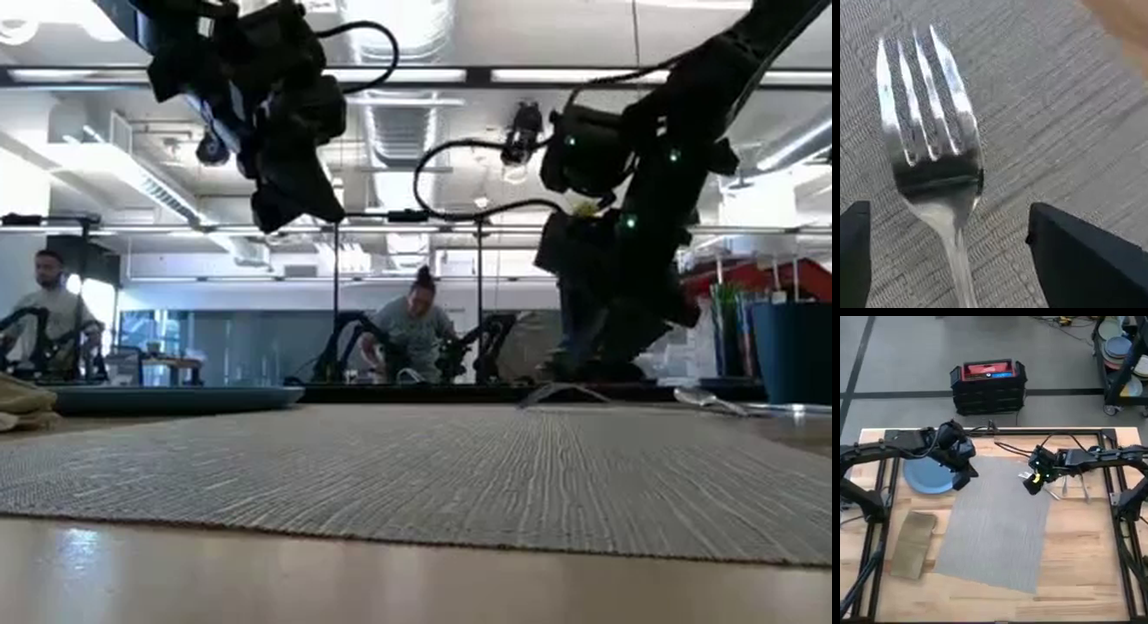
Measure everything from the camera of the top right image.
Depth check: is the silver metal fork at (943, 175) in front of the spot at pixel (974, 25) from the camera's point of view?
Yes.

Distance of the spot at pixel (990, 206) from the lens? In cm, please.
13.9 centimetres.

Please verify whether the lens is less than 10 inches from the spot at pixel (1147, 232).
Yes.

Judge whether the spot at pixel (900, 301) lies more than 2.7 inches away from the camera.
Yes.

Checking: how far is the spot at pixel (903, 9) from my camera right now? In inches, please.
5.6 inches.

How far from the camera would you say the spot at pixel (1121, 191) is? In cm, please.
14.2 centimetres.

